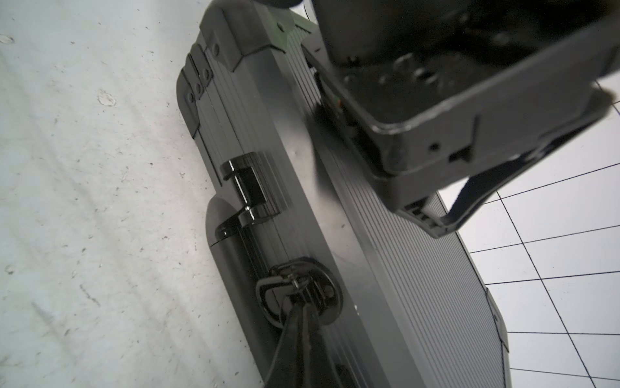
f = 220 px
Q: I want the one farther from the camera, pixel column 101, row 26 or the round black latch at column 302, row 289.
A: pixel column 101, row 26
Q: Pixel column 119, row 343 or pixel column 163, row 248: which one is farther away from the camera?
A: pixel column 163, row 248
Q: I want to know how far the handle at column 247, row 191 is from the camera. [cm]
A: 11.2 cm
Q: Can you tell how far pixel column 82, row 337 is from the camera, in cm?
A: 10.0 cm
